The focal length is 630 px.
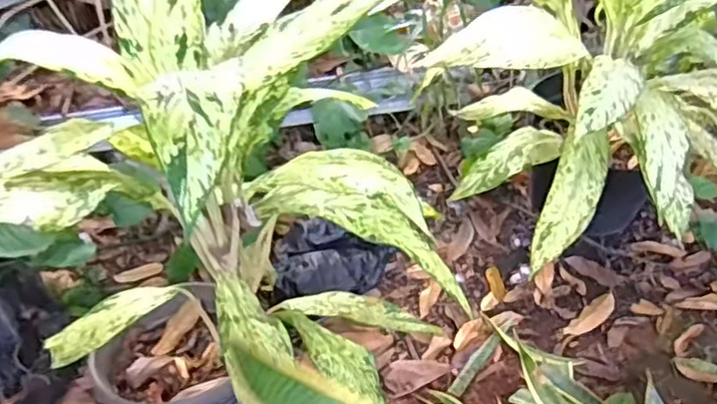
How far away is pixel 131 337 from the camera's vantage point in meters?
1.02

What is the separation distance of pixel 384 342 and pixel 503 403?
0.814 ft

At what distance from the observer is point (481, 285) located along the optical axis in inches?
47.19

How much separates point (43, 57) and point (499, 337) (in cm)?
76.9

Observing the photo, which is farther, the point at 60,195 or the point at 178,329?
the point at 178,329

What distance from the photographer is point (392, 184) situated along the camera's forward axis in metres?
0.70

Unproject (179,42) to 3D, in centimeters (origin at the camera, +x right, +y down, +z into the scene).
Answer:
(-18.4, -16.7, 76.4)

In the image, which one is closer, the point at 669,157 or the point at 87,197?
the point at 87,197

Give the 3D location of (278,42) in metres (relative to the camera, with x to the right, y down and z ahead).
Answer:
(-0.071, -0.155, 0.684)

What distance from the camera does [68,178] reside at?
2.182 feet

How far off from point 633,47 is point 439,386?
653mm

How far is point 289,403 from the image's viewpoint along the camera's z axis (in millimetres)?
508

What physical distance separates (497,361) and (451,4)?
1.16 m

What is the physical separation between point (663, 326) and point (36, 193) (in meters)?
0.97

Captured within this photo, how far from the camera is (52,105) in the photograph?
5.078 ft

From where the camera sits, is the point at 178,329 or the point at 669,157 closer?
the point at 669,157

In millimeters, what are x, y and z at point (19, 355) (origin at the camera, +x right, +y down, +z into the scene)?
(-494, 238, 1028)

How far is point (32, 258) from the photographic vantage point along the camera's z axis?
108.9cm

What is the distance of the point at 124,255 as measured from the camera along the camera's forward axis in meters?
1.31

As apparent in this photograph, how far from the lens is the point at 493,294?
1.18 m

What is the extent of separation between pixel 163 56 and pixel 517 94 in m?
0.67

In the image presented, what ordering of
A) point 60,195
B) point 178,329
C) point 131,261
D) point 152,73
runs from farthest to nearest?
point 131,261, point 178,329, point 152,73, point 60,195

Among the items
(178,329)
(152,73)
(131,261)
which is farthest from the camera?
(131,261)
